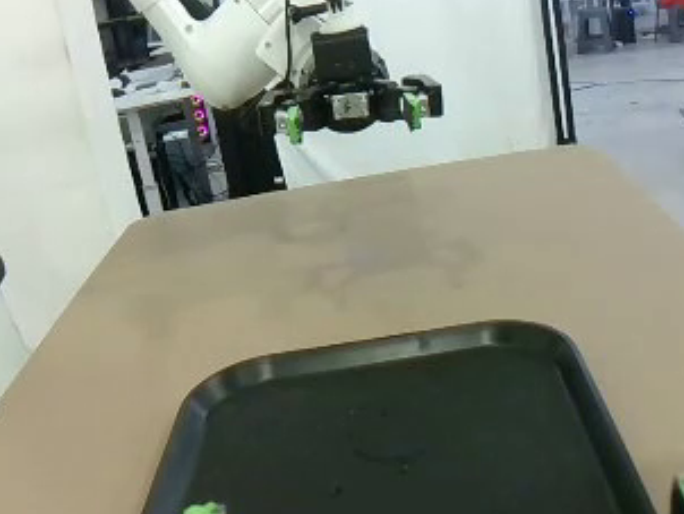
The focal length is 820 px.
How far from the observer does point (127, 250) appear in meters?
0.878

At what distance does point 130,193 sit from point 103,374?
1.414m

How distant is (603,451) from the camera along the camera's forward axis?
42.2 centimetres

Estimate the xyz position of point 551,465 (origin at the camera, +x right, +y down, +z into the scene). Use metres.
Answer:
(0.115, 0.115, 0.426)

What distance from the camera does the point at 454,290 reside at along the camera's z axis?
2.133 feet

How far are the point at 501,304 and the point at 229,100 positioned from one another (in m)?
0.355

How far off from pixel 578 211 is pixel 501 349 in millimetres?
261

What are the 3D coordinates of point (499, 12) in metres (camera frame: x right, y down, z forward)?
(0.460, -0.723, 2.283)

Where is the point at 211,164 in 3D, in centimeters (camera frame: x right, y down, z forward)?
(-49.4, -35.0, 302.2)

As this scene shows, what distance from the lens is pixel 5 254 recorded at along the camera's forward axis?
6.018ft

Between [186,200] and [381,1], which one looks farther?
[186,200]

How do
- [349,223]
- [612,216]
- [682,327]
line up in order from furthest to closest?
[349,223]
[612,216]
[682,327]

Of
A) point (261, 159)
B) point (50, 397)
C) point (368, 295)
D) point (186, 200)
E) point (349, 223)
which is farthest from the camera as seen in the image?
point (186, 200)

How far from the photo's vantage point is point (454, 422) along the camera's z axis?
18.99 inches

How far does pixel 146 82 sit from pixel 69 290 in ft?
4.949

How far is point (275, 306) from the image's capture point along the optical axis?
67.9 centimetres

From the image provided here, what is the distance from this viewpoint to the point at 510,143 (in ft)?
7.983

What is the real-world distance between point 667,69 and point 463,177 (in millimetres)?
5150

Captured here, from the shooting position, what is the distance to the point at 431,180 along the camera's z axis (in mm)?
920

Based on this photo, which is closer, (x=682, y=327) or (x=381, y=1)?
(x=682, y=327)

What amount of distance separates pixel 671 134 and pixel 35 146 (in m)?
3.258

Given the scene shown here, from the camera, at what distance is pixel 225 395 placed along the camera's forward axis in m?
0.559

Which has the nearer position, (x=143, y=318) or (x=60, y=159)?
(x=143, y=318)
